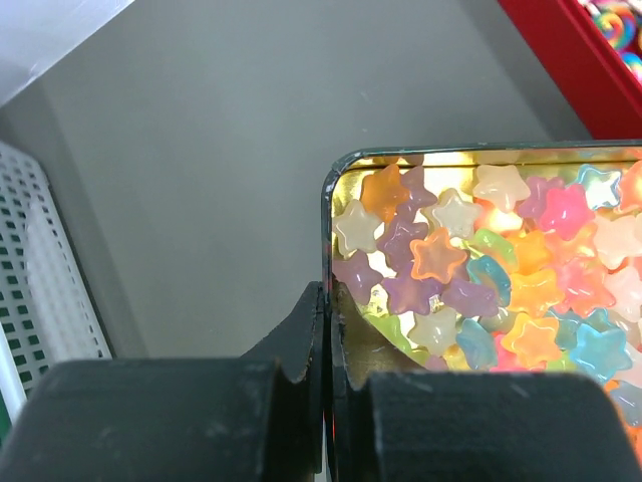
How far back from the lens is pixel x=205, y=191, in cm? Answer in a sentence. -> Pixel x=205, y=191 sits 30.0 cm from the camera.
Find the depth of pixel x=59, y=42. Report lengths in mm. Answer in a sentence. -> The distance from the camera to pixel x=59, y=42 is 327 mm.
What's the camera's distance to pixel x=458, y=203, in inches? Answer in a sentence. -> From where the picture was taken, pixel x=458, y=203 is about 5.8 in away.
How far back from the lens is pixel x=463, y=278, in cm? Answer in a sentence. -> The camera is separated from pixel x=463, y=278 by 14.9 cm.
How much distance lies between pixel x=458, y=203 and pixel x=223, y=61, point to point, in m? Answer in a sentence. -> distance from pixel x=458, y=203 to pixel x=223, y=61 is roughly 0.231 m
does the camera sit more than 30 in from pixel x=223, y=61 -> no
